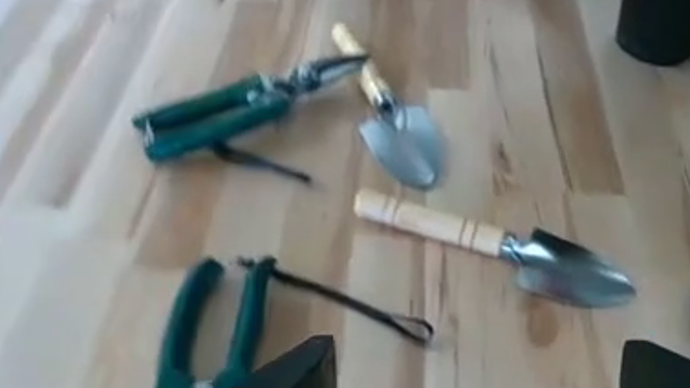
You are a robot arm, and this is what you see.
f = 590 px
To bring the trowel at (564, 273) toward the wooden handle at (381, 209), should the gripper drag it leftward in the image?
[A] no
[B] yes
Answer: [B]
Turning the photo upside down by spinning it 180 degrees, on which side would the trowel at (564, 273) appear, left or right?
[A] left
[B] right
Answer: [A]
